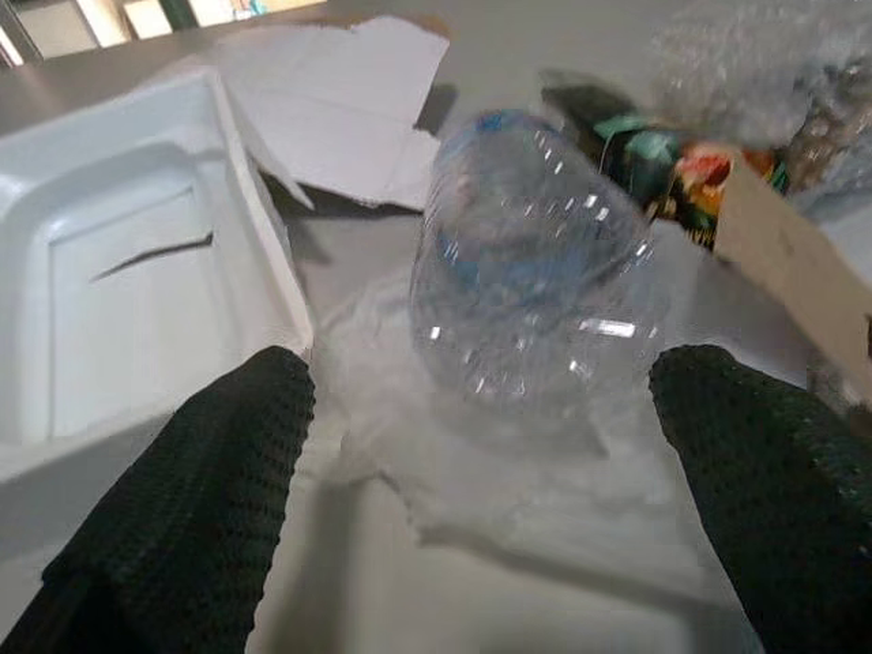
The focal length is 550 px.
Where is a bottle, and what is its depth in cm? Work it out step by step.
Location: (537, 303)
Edges: (526, 406), (555, 133)
Apparent size = sqrt((555 - 526)^2 + (406 - 133)^2) = 275 px
Real size: about 6.8 cm
Depth = focal length * real size / apparent size = 550 * 6.8 / 275 = 13.6 cm
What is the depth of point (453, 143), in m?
0.143
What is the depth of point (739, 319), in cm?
11.6
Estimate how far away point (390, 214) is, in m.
0.223
